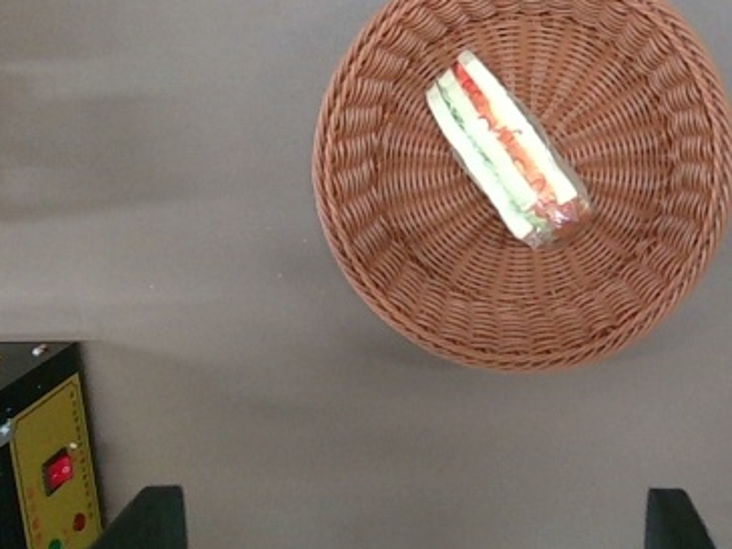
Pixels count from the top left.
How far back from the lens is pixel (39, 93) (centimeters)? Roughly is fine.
63 cm
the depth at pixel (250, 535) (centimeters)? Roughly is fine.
70 cm
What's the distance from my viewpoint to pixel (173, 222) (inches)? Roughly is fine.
25 in
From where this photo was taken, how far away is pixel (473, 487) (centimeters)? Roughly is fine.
66 cm
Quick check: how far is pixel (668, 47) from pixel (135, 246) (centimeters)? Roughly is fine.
43 cm
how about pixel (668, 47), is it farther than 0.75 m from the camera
no
